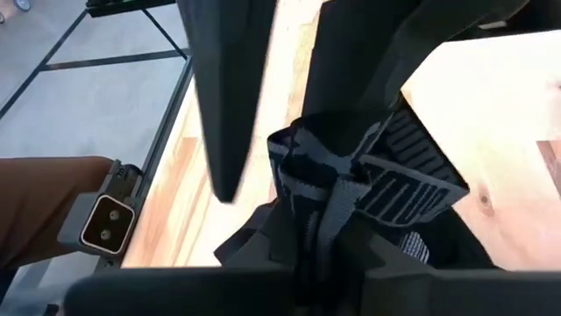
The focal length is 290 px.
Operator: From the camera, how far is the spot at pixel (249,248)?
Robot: 65 mm
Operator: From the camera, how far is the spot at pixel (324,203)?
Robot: 80 mm
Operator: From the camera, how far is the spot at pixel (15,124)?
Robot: 1702 mm
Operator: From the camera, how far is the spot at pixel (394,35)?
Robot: 70 mm
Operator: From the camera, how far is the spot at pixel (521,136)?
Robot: 243 mm
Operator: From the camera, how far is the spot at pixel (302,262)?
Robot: 81 mm
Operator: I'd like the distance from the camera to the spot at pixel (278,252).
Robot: 64 mm
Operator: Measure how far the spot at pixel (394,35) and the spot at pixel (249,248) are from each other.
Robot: 63 mm
